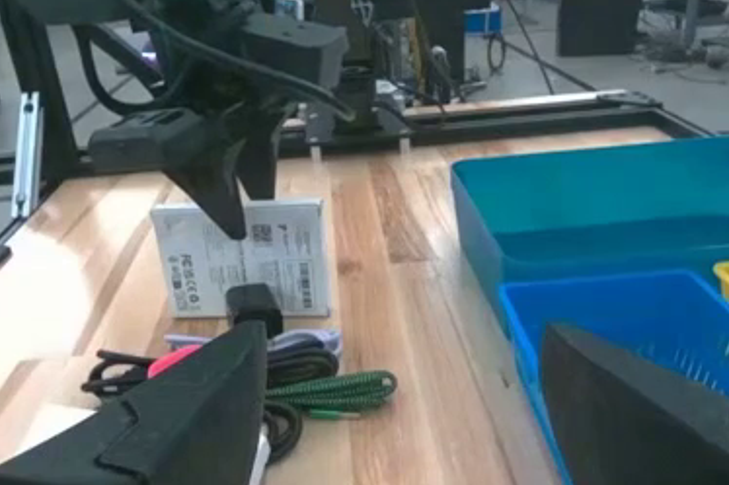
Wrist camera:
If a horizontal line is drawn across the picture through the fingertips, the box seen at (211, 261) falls above it.
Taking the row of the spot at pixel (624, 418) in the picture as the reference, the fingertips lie above it.
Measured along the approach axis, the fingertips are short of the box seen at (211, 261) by 315 mm.
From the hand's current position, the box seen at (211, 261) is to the left.
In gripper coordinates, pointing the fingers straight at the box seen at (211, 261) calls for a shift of 107 mm to the left and 118 mm down.
